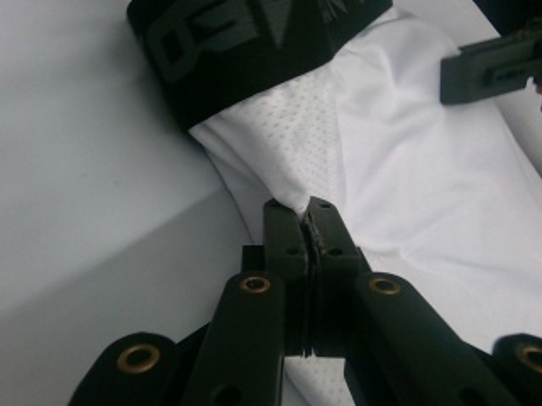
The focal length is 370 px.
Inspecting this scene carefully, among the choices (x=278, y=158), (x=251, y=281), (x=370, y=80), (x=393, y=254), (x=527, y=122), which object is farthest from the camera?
(x=527, y=122)

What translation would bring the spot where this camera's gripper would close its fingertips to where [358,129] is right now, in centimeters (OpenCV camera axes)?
(3.1, -3.9, 5.1)

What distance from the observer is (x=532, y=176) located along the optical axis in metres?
0.251

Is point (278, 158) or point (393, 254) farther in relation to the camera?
point (393, 254)

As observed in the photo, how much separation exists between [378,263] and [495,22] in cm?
35.6

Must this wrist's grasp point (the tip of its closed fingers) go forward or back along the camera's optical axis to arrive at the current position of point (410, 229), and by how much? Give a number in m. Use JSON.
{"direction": "forward", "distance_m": 0.052}

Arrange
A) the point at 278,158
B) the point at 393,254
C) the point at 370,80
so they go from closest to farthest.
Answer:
the point at 278,158
the point at 393,254
the point at 370,80

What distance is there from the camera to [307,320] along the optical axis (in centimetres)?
8.1

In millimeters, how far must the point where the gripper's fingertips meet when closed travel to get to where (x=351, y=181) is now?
44

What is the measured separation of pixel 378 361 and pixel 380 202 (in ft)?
0.350

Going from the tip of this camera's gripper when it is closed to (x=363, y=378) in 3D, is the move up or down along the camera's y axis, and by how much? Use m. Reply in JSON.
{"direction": "down", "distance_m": 0.026}

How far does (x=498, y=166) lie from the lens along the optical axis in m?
0.225

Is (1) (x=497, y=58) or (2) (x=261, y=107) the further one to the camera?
(1) (x=497, y=58)

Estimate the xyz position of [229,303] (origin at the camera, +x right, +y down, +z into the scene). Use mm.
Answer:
(-7, 18, 65)

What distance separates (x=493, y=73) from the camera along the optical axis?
17.3 centimetres

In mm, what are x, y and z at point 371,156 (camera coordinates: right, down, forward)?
(45, -21, 164)

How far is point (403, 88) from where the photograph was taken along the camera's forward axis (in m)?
0.186

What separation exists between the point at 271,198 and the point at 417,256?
0.092m

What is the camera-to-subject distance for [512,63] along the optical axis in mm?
174

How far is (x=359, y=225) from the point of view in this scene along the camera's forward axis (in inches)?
5.55

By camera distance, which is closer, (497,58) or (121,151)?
(121,151)

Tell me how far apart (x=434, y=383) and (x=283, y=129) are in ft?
0.216

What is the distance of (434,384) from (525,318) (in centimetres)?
17.6

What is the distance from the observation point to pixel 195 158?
9.8 cm

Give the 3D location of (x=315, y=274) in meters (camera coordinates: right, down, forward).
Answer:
(0.010, 0.015, 0.078)

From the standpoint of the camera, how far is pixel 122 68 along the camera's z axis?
0.117 meters

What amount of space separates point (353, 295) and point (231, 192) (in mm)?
47
